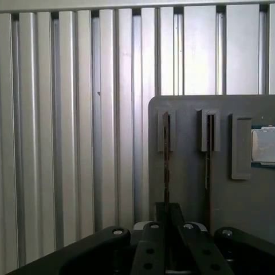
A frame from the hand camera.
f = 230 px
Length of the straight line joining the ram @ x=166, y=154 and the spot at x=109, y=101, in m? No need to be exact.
0.07 m.
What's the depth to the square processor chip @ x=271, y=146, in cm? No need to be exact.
19 cm.
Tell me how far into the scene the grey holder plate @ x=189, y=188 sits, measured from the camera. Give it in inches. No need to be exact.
8 in.
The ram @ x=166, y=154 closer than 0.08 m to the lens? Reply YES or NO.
NO.
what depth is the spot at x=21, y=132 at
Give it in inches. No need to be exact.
9 in.
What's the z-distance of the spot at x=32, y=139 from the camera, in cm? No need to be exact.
23 cm.
